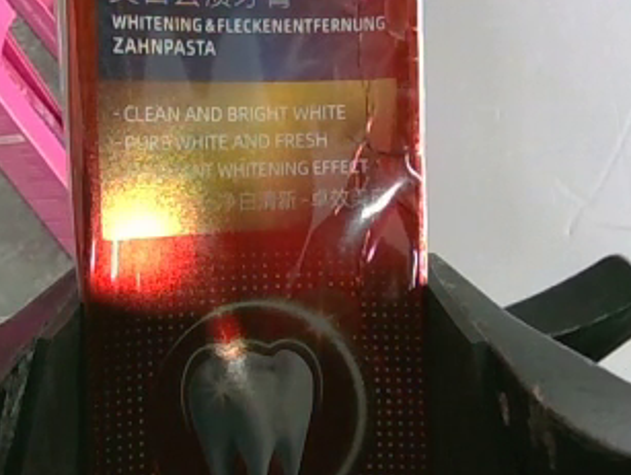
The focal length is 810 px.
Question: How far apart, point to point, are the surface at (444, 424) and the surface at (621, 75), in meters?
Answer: Roughly 0.647 m.

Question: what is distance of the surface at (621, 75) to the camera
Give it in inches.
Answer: Roughly 27.4 in.

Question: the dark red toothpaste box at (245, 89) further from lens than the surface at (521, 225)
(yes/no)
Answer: No.

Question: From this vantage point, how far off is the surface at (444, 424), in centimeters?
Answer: Roughly 12.2 cm.

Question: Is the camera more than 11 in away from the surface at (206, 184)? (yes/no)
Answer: No.

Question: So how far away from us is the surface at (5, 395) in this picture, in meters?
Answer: Roughly 0.085 m.

